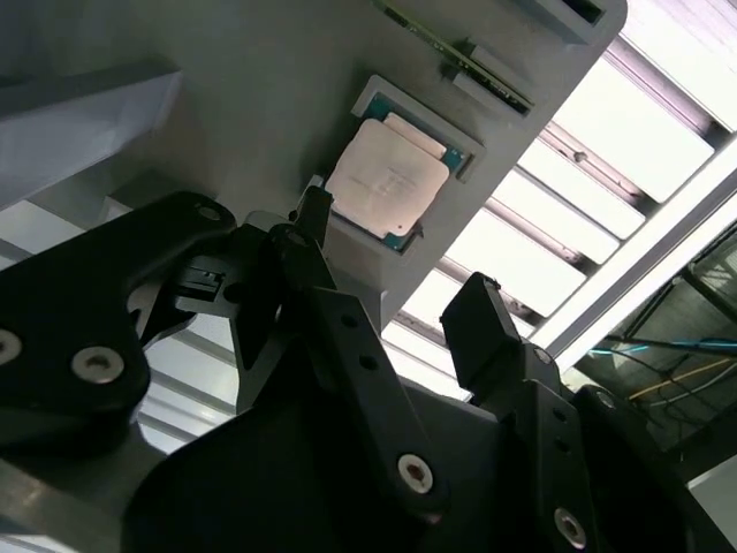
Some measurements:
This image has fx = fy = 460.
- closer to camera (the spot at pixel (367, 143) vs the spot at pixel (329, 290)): The spot at pixel (329, 290)
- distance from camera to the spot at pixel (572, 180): 0.215 m
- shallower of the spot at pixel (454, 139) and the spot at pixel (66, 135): The spot at pixel (66, 135)
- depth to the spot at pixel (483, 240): 0.230 m
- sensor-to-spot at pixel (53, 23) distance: 0.181 m
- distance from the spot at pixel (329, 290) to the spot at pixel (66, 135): 0.095 m
